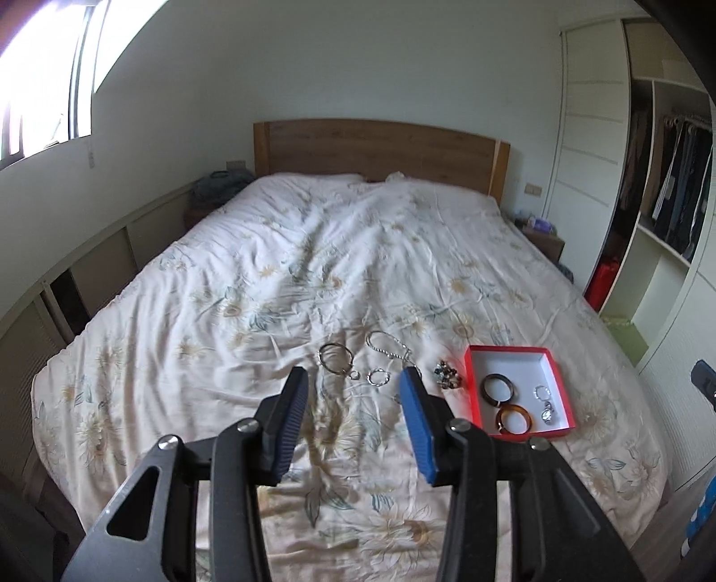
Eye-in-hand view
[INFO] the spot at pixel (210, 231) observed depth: 106.7 centimetres
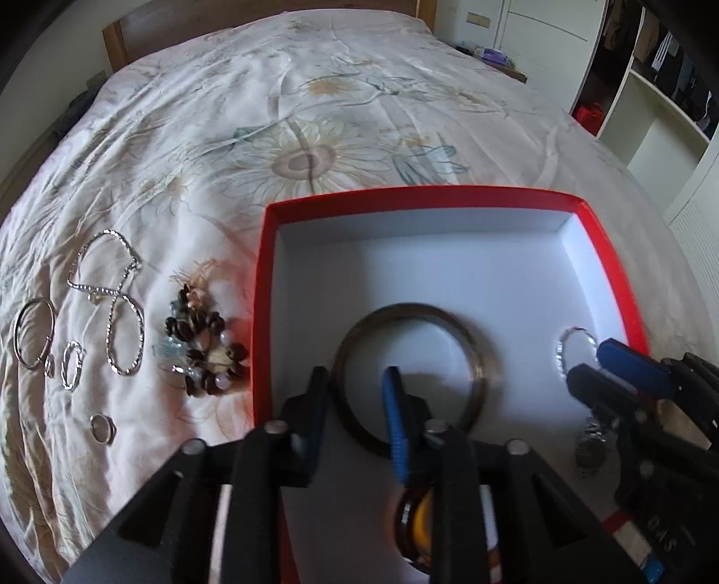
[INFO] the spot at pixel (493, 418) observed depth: 11.7 centimetres
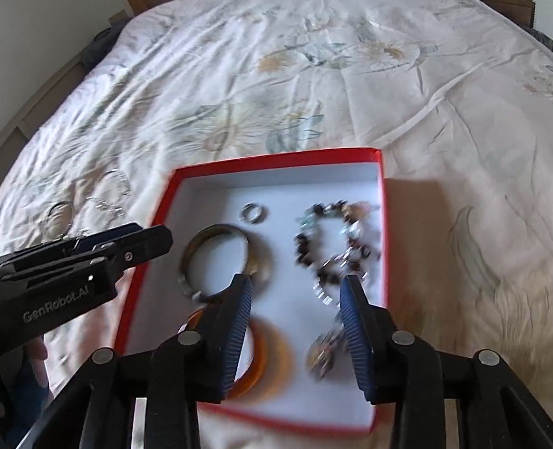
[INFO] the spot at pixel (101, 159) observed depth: 41.7 centimetres
